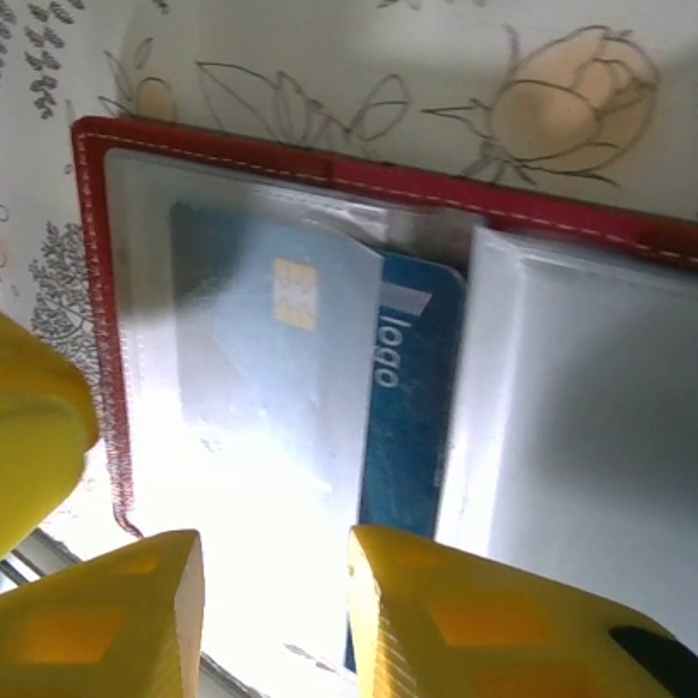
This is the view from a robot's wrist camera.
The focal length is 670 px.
Question: If this photo were rotated 90 degrees clockwise, would the darker blue card at (411,426) end up above or below the pale blue credit card at (264,375)?
Options: below | above
Answer: below

Question: Which way do you tap the pale blue credit card at (264,375), left or right in this view, to close the gap between it and the darker blue card at (411,426)?
Options: left | right
Answer: right

